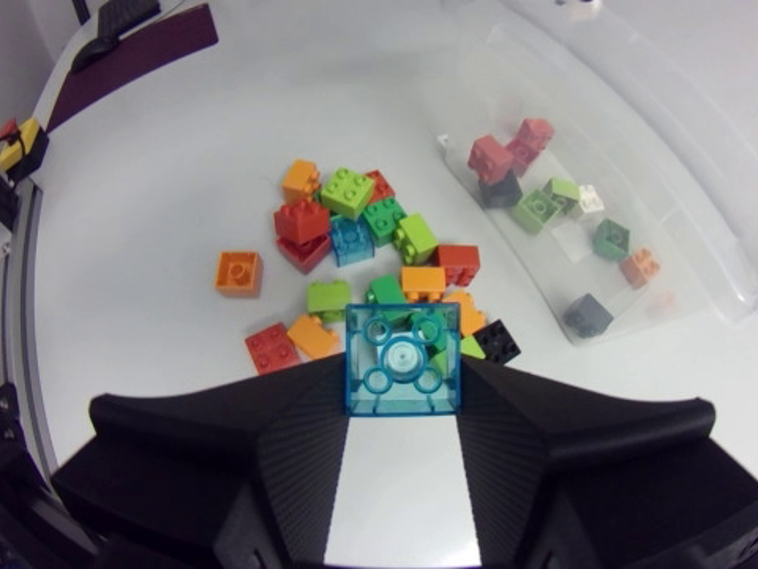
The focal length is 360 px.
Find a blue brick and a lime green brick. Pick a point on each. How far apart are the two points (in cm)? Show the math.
Blue brick: pixel (351, 231), depth ≈ 28.2 cm
Lime green brick: pixel (348, 192), depth ≈ 26.7 cm
Difference across the image ≈ 2.9 cm
Depth difference = 28.2 - 26.7 = 1.5 cm
Straight-line distance = √(difference across the image² + depth difference²) = √(2.9² + 1.5²) = 3.3 cm
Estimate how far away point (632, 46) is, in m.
0.237
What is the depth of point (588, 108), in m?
0.151
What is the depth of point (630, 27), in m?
0.230
